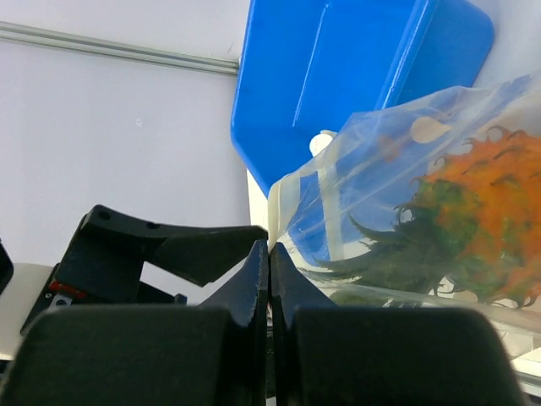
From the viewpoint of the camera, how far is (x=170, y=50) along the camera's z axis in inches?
35.61

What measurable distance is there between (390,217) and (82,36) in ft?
3.067

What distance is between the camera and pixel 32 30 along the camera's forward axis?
2.538 feet

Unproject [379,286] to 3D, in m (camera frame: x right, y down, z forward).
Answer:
(0.054, 0.041, 0.169)

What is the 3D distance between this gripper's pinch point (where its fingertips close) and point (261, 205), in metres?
0.685

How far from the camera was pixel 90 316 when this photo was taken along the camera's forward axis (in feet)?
0.112

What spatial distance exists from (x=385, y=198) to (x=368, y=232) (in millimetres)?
28

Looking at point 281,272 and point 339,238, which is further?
point 339,238

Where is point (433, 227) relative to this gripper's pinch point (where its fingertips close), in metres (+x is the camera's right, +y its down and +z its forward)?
(0.094, -0.008, 0.041)

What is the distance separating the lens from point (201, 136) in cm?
92.6

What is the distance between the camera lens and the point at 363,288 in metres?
0.164

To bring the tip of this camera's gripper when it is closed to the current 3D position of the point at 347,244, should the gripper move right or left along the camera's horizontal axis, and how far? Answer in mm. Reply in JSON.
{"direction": "right", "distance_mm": 39}

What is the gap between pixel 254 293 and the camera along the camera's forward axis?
8.8 cm

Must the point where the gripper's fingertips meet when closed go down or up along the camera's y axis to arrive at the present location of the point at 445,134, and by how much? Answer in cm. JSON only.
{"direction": "up", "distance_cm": 6.7}

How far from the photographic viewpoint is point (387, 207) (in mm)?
189

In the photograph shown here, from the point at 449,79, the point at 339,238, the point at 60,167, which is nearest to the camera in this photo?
the point at 339,238

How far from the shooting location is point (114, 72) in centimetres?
85.7

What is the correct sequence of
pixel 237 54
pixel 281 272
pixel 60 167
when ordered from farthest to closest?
pixel 237 54
pixel 60 167
pixel 281 272

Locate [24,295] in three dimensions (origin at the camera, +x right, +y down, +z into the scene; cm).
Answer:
(-13.5, 4.8, 17.7)

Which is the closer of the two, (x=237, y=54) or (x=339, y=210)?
(x=339, y=210)

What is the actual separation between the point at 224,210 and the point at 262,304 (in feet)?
2.778

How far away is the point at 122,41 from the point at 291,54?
52.7 cm

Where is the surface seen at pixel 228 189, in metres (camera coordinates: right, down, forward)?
(-0.127, -0.050, 0.932)

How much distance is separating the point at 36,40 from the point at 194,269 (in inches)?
34.25

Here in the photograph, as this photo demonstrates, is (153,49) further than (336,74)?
Yes

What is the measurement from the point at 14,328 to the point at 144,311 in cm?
18.4

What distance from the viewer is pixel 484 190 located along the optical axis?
0.668ft
